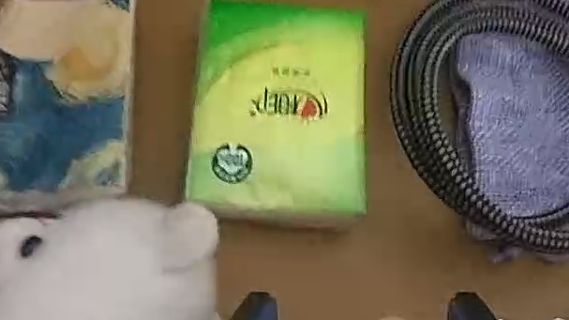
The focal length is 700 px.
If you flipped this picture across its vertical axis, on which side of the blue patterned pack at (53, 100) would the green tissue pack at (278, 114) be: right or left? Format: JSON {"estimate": "left"}
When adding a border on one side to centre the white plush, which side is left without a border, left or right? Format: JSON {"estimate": "right"}
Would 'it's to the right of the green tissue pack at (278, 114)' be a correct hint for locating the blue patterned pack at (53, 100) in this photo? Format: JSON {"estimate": "no"}
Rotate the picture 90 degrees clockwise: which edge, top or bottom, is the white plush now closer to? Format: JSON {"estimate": "top"}
